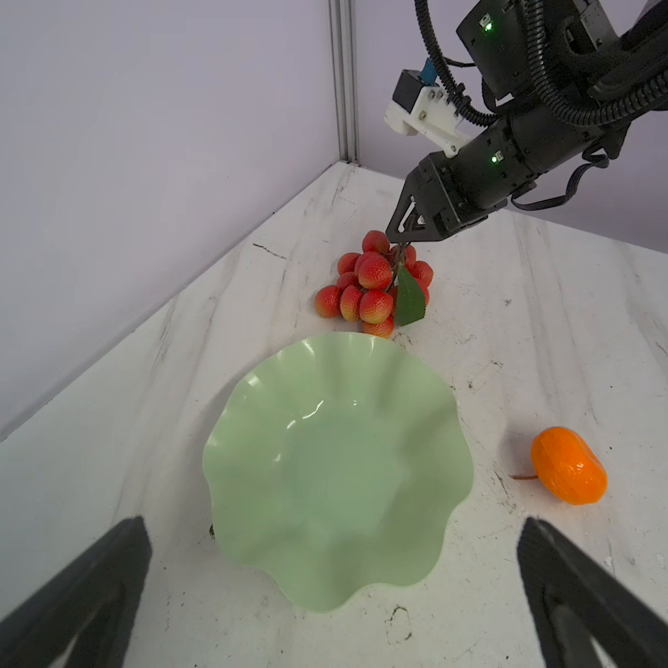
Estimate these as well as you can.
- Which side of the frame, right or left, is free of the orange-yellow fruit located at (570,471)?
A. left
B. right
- A. left
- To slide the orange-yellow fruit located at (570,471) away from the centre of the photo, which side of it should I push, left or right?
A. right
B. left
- B. left
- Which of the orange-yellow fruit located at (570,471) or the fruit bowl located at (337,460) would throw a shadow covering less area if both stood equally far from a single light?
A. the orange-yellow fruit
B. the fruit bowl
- A. the orange-yellow fruit
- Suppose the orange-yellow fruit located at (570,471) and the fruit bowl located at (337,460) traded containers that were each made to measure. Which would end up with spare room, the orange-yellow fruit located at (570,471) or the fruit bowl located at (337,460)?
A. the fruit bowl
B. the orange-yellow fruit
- B. the orange-yellow fruit
